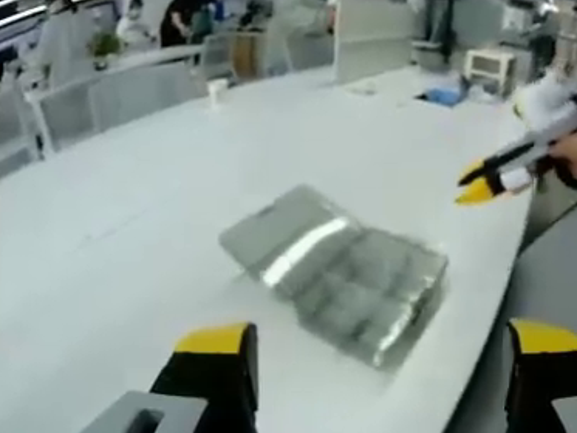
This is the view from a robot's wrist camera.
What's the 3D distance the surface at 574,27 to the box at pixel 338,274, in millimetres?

Approximately 6158 mm

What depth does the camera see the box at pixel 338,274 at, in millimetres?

Approximately 382 mm

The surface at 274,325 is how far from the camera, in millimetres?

Approximately 375 mm

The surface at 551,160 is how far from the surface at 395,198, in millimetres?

Approximately 307 mm

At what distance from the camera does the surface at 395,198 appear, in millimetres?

Approximately 569 mm

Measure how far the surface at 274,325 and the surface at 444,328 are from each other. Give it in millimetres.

Approximately 199 mm

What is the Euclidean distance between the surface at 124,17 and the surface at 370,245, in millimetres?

Approximately 4394 mm

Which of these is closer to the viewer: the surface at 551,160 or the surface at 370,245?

The surface at 551,160

